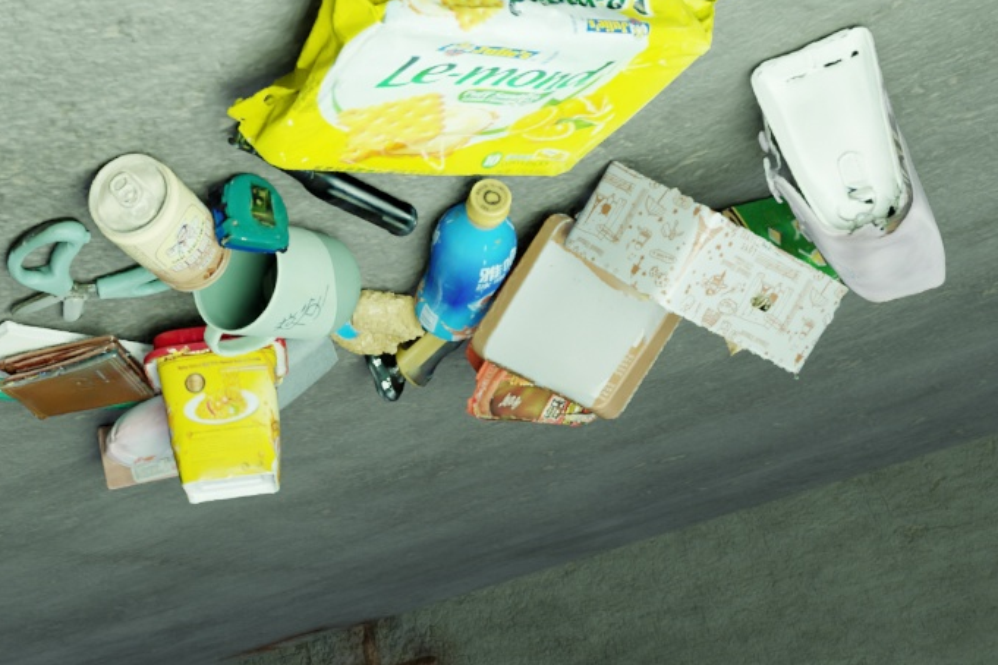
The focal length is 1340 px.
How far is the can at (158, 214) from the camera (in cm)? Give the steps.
Opposite edges: (102, 167), (215, 280)
Actual size ≈ 10.5 cm
Apparent size = sqrt((215 - 102)^2 + (280 - 167)^2) = 160 px
Depth = focal length * actual size / apparent size = 1340 * 10.5 / 160 = 87.9 cm
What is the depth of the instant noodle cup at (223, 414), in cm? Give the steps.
Opposite edges: (202, 342), (202, 503)
Actual size ≈ 13.1 cm
Apparent size = 503 - 342 = 161 px
Depth = focal length * actual size / apparent size = 1340 * 13.1 / 161 = 109.0 cm
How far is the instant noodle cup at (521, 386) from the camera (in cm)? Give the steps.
Opposite edges: (538, 232), (567, 423)
Actual size ≈ 17.0 cm
Apparent size = sqrt((567 - 538)^2 + (423 - 232)^2) = 193 px
Depth = focal length * actual size / apparent size = 1340 * 17.0 / 193 = 118.0 cm
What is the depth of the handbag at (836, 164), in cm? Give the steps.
Opposite edges: (802, 46), (888, 301)
Actual size ≈ 19.3 cm
Apparent size = sqrt((888 - 802)^2 + (301 - 46)^2) = 269 px
Depth = focal length * actual size / apparent size = 1340 * 19.3 / 269 = 96.1 cm
